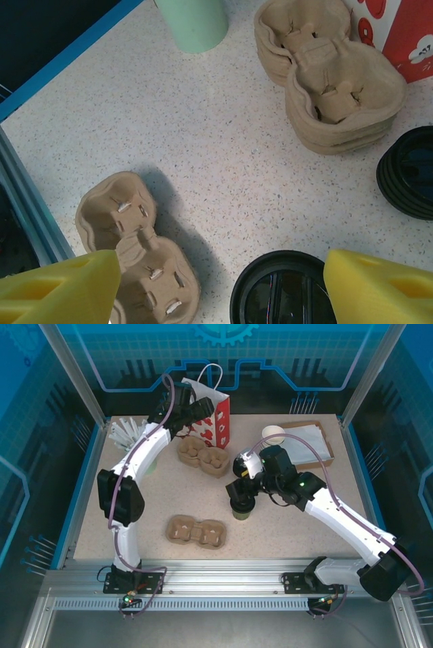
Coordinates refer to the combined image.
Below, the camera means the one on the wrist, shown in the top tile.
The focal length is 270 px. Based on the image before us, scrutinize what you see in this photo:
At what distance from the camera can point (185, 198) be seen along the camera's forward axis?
0.368m

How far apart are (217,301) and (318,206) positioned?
16.3 centimetres

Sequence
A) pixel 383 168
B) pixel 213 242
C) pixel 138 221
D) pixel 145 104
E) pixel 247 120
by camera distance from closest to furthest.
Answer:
pixel 383 168 < pixel 213 242 < pixel 138 221 < pixel 247 120 < pixel 145 104

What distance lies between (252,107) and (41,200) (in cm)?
37.4

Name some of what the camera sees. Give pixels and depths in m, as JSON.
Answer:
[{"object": "mint cup", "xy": [192, 23], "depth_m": 0.427}, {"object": "black lid", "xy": [284, 291], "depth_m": 0.188}, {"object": "single brown cup carrier", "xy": [138, 260], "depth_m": 0.306}]

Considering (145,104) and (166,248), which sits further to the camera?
(145,104)

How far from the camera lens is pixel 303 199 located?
32.7 cm

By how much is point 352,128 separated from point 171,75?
13.04 inches

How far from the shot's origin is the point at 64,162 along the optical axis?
45.3cm

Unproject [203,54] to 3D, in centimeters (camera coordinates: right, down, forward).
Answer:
(-2.5, -19.8, 47.5)

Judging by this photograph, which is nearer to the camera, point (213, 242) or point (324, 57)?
point (324, 57)

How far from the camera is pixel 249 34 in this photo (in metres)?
0.467

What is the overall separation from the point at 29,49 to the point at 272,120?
555mm

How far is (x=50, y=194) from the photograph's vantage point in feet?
1.418

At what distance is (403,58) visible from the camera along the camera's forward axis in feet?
1.009

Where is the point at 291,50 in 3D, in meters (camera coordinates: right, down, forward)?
(0.098, -0.152, 0.348)

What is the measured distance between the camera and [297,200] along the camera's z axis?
329 mm

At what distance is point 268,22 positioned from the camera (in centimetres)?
34.9
